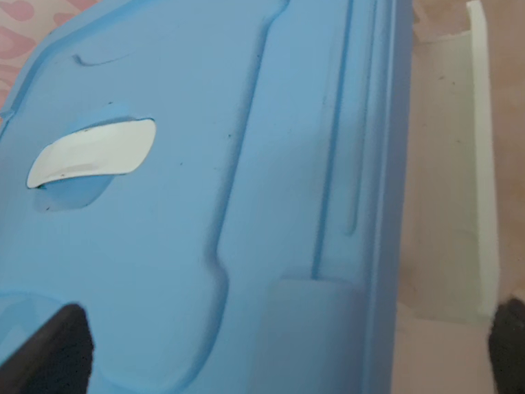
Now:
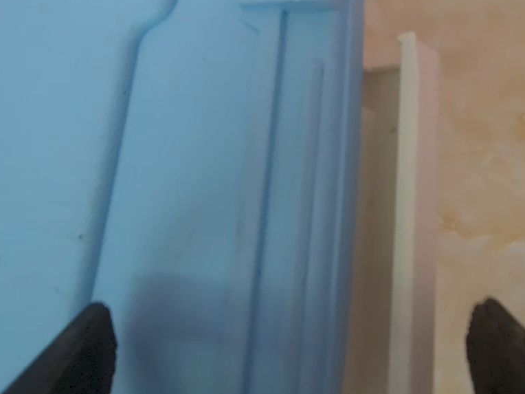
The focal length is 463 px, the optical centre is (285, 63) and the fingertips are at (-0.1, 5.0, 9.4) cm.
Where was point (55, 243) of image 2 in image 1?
[214, 142]
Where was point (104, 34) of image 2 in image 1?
[246, 28]
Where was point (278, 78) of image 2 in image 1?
[342, 13]
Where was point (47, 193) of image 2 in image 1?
[211, 120]
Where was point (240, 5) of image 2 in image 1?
out of view
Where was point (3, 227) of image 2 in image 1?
[184, 146]
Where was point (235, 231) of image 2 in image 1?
[321, 103]
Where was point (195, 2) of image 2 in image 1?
out of view
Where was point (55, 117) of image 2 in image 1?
[217, 80]
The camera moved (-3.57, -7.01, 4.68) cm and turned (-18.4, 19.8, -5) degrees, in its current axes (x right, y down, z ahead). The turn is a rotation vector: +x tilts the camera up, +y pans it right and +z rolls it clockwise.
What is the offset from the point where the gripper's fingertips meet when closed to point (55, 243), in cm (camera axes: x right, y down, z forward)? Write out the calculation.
Match in image 1: (214, 142)
Lens distortion: small
Corrected for the turn = (214, 142) rotated by (18.4, -19.8, 5) degrees = (32, -24)
Shift in y = -24 - 243 = -267 px
Pixels from centre = -24 - 63 = -87 px
Depth = (focal length · move down - pixels from centre · move ahead) / shift = (463 · (-7.01) - (-87) · 4.68) / (-267) = (-3245.63 - (-407.16)) / (-267) = -2838.47 / (-267) = 10.6 cm
Right of the camera ≈ -5.3 cm
Down from the camera ≈ 3.8 cm
Offset = (right, down, depth) - fingertips = (-5.3, 3.8, 10.6) - (-0.1, 5.0, 9.4) = (-5.2, -1.2, 1.2) cm
Is that point where the fingertips would close? no
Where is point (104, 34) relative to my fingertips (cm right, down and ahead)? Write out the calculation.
Match in image 1: (246, 28)
Lens distortion: small
Corrected for the turn = (246, 28) rotated by (18.4, -19.8, 5) degrees = (71, -156)
Shift in y = -156 - 34 = -190 px
Pixels from centre = -156 - 63 = -219 px
Depth = (focal length · move down - pixels from centre · move ahead) / shift = (463 · (-7.01) - (-219) · 4.68) / (-190) = (-3245.63 - (-1024.92)) / (-190) = -2220.71 / (-190) = 11.7 cm
Right of the camera = (x - centre x) · depth / focal length = (104 - 285) · 11.7 / 463 = -4.6 cm
Down from the camera = (y - centre y) · depth / focal length = (34 - 63) · 11.7 / 463 = -0.7 cm
Offset = (right, down, depth) - fingertips = (-4.6, -0.7, 11.7) - (-0.1, 5.0, 9.4) = (-4.5, -5.7, 2.3) cm
Is that point where the fingertips would close? no
